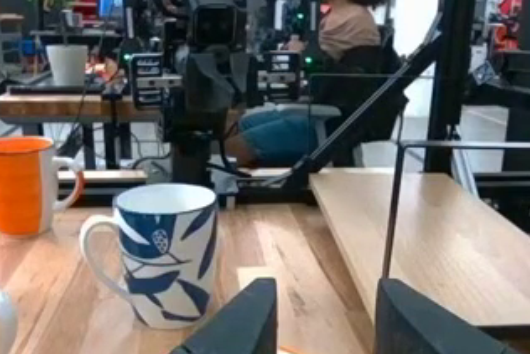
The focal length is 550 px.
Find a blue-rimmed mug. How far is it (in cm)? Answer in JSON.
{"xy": [163, 220], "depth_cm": 41.3}
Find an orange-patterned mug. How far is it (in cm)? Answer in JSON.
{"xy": [17, 165], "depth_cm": 59.9}
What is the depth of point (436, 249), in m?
0.520
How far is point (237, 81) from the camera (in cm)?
55.0
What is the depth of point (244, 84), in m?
0.551
